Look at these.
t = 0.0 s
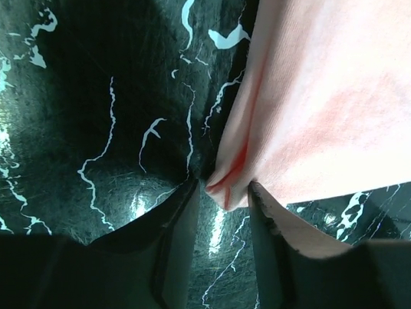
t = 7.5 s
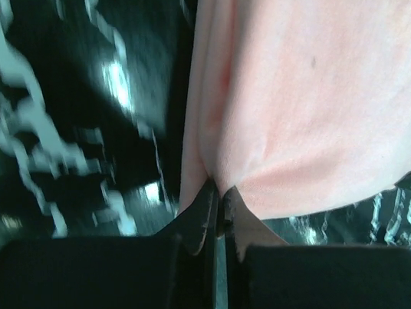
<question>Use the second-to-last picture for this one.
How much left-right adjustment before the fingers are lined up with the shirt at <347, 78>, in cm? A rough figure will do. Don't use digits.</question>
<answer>right six centimetres</answer>
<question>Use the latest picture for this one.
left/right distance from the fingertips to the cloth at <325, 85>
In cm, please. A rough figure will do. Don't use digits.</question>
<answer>right five centimetres</answer>
